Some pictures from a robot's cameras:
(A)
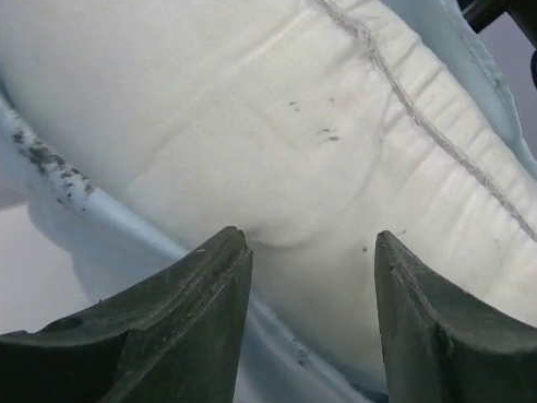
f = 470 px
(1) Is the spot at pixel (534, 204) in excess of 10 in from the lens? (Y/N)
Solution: N.
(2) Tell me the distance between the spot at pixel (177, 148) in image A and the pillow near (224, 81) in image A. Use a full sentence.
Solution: From the spot at pixel (177, 148) in image A to the pillow near (224, 81) in image A it is 1.1 in.
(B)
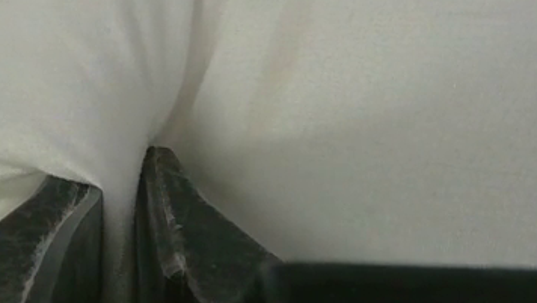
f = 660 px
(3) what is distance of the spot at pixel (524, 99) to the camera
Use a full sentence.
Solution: The camera depth at the spot at pixel (524, 99) is 7.6 in.
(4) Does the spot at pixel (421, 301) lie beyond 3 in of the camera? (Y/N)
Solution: N.
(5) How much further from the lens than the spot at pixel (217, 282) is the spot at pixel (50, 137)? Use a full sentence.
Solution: Relative to the camera, the spot at pixel (50, 137) is deeper than the spot at pixel (217, 282) by 2.4 in.
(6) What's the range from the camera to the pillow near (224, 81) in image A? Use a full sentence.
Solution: The image puts the pillow near (224, 81) in image A at a depth of 6.1 in.
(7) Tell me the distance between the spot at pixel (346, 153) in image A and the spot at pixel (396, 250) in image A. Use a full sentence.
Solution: The segment joining the spot at pixel (346, 153) in image A and the spot at pixel (396, 250) in image A has a length of 1.8 in.
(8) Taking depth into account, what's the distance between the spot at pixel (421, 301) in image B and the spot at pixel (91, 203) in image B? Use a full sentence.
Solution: Going straight from the spot at pixel (421, 301) in image B to the spot at pixel (91, 203) in image B covers 3.2 in.
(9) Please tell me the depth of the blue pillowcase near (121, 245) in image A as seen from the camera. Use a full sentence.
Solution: The camera depth at the blue pillowcase near (121, 245) in image A is 6.4 in.
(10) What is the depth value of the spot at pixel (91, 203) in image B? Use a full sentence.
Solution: The spot at pixel (91, 203) in image B sits 4.3 in from the camera.
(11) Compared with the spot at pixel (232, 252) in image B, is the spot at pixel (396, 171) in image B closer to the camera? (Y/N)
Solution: N.
